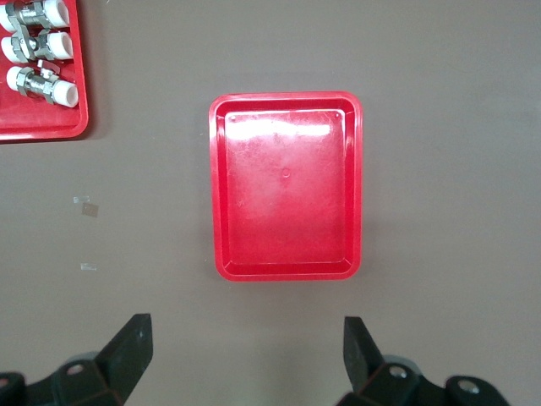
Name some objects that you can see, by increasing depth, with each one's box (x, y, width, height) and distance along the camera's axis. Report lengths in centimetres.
- metal valve: [1, 26, 73, 37]; 53.0 cm
- metal valve: [7, 60, 72, 47]; 54.0 cm
- red plastic tray: [0, 0, 89, 142]; 59.0 cm
- red plastic tray: [209, 91, 153, 190]; 60.0 cm

